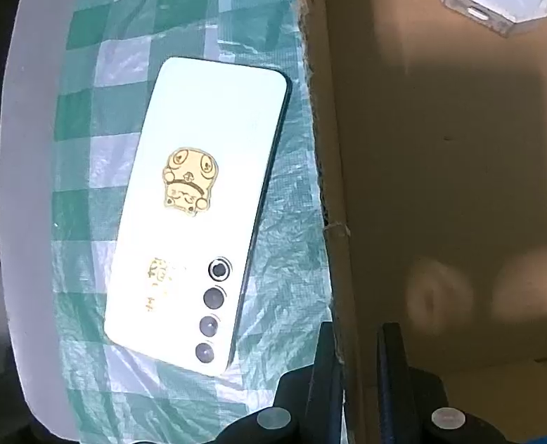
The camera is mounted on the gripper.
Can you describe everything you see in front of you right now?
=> A smartphone lies face down on a green and white checked plastic covering, with a gold cartoon sticker on its back and a column of round camera lenses. To the right is the inside of a brown cardboard box, with a clear or whitish object partly visible in its top corner. My two black gripper fingers are at the bottom, one on each side of the box's edge.
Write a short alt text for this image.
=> Gripper at a cardboard box beside a phone
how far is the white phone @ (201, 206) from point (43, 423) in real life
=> Roughly 19.1 centimetres.
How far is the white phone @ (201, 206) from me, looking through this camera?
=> Roughly 22.0 centimetres.
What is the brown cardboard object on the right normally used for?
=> Storing or shipping things
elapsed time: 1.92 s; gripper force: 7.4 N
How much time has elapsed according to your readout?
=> 1.92 s
